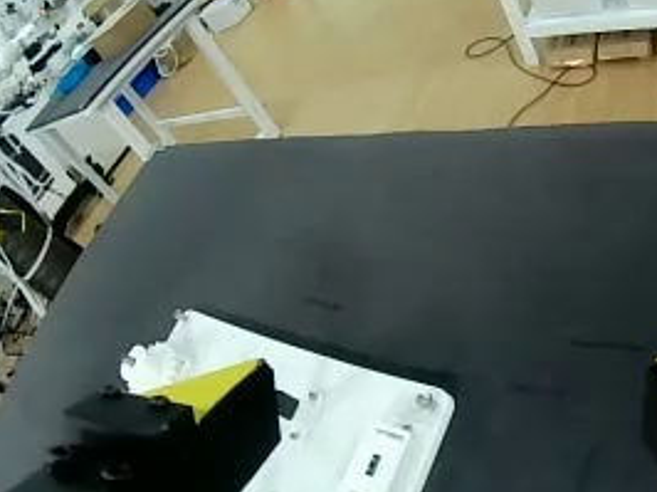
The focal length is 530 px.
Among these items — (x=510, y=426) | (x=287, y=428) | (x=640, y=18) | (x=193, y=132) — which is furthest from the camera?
(x=193, y=132)

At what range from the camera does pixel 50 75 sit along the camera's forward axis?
2.603m

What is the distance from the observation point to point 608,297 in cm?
26.9

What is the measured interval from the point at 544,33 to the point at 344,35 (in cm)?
116.4

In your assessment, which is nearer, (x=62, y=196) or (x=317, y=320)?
(x=317, y=320)

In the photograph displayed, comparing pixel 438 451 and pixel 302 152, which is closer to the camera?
pixel 438 451

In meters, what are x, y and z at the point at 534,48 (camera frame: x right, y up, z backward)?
(0.638, 0.634, -1.488)

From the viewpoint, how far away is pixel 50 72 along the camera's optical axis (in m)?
2.602

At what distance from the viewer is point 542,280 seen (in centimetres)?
30.5

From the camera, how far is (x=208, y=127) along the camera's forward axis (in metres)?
2.508

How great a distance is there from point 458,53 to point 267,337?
163.8 cm

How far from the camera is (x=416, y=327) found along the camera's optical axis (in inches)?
13.51

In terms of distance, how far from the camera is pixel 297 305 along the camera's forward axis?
0.426 meters

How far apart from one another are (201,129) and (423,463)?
2.461 m

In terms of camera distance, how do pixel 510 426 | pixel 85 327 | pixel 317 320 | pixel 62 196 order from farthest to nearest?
1. pixel 62 196
2. pixel 85 327
3. pixel 317 320
4. pixel 510 426

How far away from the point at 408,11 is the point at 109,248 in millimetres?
1927

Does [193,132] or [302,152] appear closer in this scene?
[302,152]

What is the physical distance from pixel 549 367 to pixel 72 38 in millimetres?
3145

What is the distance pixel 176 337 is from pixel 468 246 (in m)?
0.293

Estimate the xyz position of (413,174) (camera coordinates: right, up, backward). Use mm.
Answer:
(72, 61, -441)

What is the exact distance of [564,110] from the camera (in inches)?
52.45

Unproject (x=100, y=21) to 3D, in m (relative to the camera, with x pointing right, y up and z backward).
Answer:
(-1.482, 1.264, -2.772)

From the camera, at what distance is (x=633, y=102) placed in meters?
1.206
